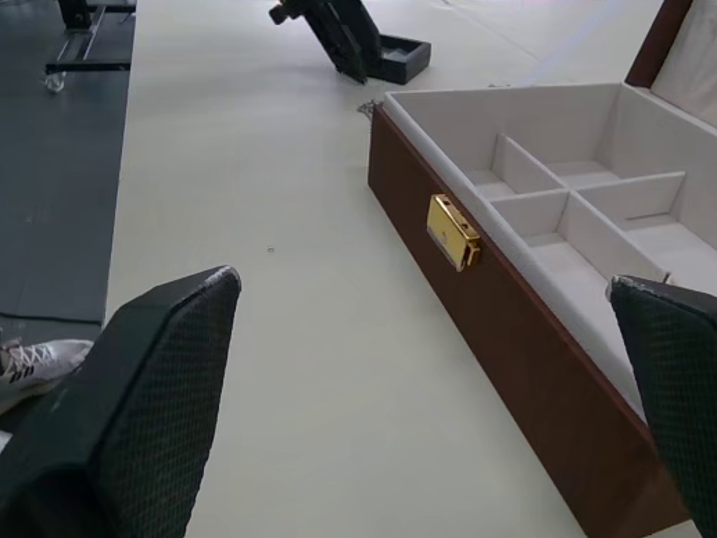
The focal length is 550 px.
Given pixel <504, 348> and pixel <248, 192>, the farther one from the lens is pixel <248, 192>.
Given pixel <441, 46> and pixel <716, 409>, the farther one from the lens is pixel <441, 46>.
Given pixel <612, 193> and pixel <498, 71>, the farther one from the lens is pixel <498, 71>.
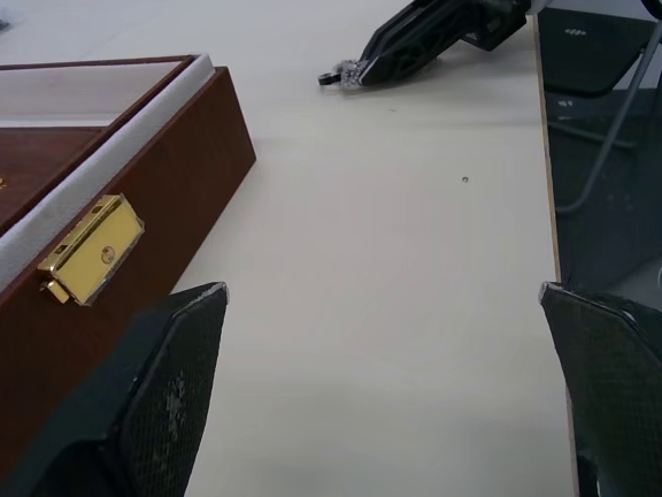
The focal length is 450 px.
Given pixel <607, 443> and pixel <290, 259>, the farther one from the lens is pixel <290, 259>.
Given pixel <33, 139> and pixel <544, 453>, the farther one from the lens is pixel <33, 139>.
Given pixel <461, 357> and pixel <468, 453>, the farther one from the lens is pixel <461, 357>.
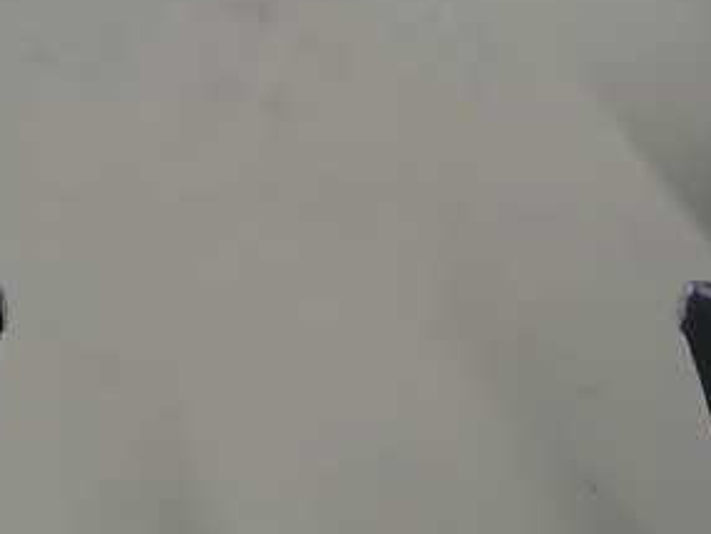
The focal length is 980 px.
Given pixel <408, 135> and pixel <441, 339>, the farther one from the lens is pixel <408, 135>.
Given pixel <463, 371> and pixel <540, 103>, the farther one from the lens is pixel <540, 103>.
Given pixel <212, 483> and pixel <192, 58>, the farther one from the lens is pixel <192, 58>.
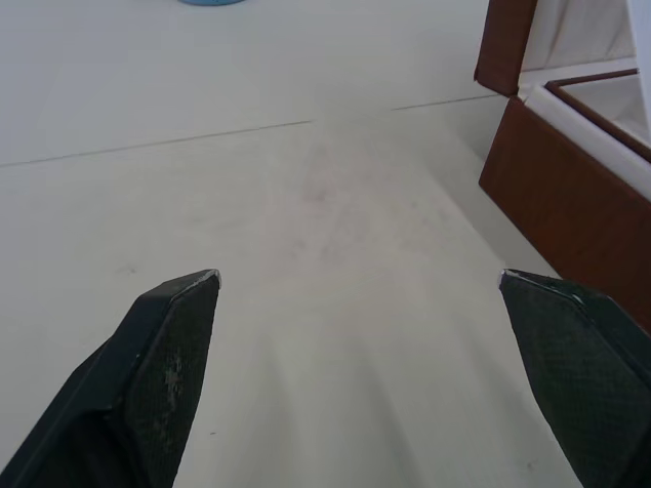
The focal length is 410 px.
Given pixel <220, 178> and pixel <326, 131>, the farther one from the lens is pixel <326, 131>.
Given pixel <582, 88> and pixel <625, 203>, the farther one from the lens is pixel <582, 88>.
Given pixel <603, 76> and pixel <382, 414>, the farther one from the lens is pixel <603, 76>.
